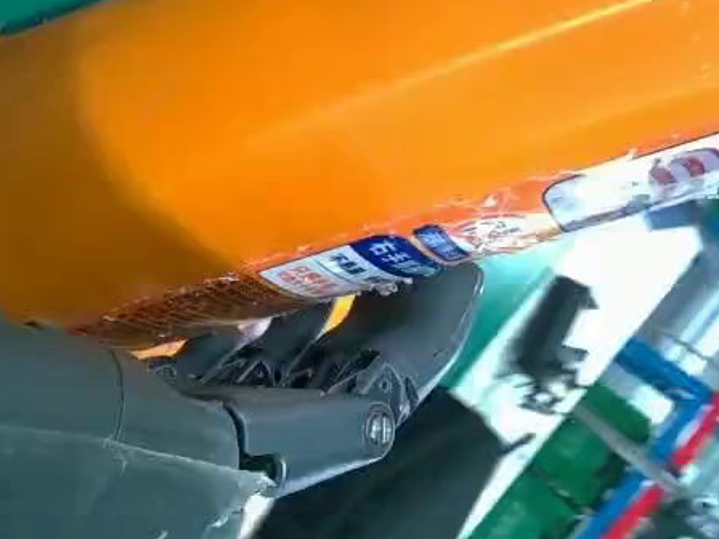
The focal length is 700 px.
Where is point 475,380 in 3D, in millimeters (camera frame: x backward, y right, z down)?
(-846, 139, 133)

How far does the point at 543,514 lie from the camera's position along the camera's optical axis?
2630mm

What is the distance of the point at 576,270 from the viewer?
2.915 feet

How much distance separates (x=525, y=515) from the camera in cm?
265.4

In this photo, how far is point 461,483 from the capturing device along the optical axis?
0.664 m

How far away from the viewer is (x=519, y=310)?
823mm

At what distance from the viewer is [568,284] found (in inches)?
33.56

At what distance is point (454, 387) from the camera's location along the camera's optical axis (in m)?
0.806

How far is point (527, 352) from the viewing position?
2.813ft

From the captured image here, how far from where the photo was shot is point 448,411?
0.684 m
